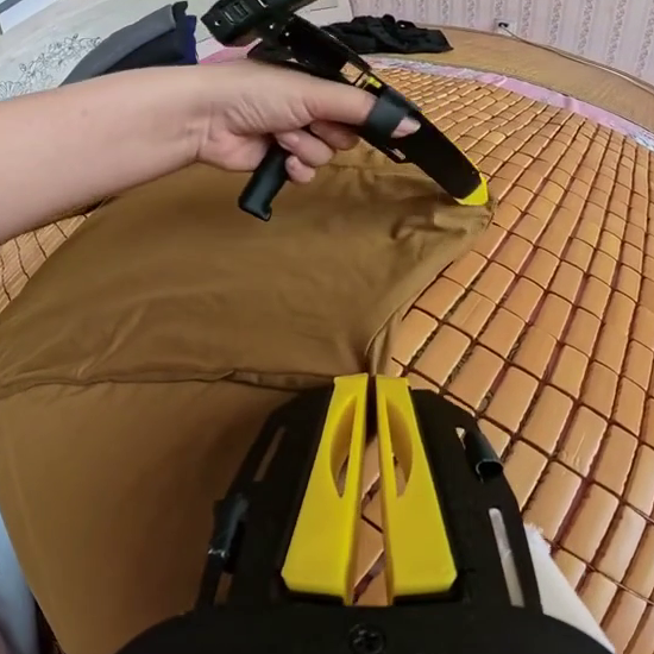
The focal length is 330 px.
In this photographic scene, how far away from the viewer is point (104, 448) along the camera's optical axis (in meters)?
0.17

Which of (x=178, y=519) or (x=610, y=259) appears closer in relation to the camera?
(x=178, y=519)

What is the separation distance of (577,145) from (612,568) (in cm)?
45.1

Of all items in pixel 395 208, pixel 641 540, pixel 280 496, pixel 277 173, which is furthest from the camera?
pixel 395 208

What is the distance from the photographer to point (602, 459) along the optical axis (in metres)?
0.12

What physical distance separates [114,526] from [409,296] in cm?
21.3

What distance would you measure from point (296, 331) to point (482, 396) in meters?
0.11

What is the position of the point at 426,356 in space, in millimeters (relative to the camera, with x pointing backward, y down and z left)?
(-178, 15, -55)

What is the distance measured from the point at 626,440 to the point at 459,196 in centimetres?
20.0

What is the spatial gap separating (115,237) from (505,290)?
379 millimetres

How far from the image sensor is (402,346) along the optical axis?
183 millimetres

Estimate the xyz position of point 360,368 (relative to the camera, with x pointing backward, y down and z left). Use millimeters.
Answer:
(-167, 21, -17)

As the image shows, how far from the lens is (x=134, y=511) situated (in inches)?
5.63

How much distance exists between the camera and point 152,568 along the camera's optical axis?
12.4cm

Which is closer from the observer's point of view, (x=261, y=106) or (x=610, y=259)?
(x=261, y=106)

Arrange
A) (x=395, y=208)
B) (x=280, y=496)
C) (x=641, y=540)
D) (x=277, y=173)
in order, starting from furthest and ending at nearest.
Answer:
(x=395, y=208)
(x=277, y=173)
(x=641, y=540)
(x=280, y=496)

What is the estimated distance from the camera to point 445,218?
23.9cm

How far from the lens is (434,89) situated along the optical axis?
0.46 meters

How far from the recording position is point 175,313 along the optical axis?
8.57 inches

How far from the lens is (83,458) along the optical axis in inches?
6.68

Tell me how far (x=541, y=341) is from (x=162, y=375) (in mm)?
229

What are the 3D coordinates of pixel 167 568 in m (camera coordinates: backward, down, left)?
(-0.124, 0.111, 0.081)
